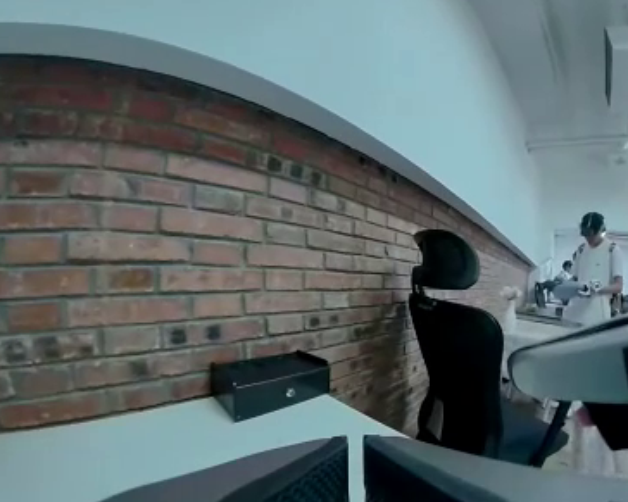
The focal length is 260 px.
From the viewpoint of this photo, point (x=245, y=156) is 62.7 cm away.
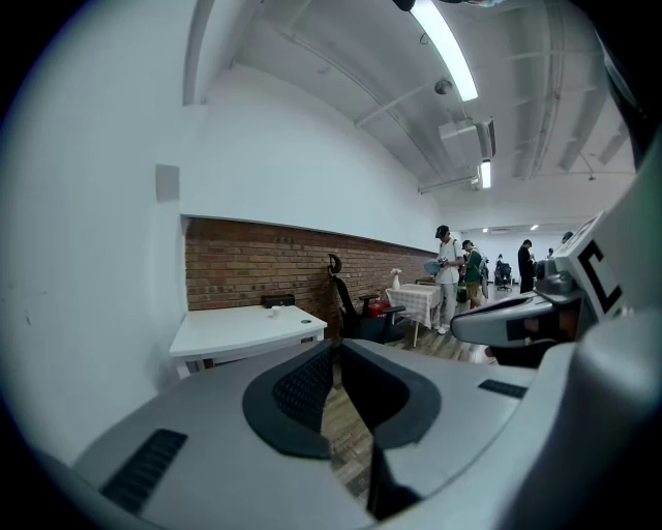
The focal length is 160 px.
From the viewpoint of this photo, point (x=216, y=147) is 81.8 cm away.
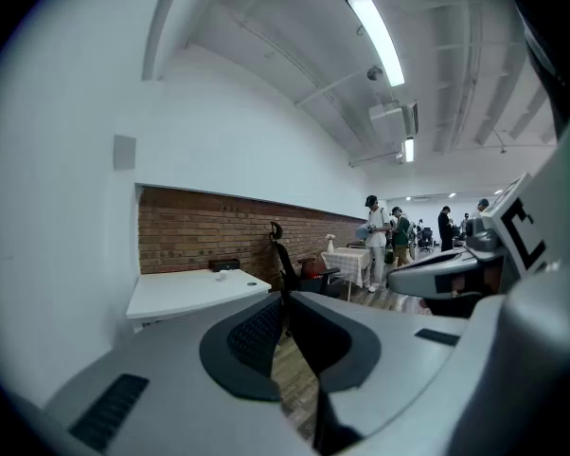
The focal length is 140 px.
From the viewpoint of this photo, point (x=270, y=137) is 149.1 cm away.
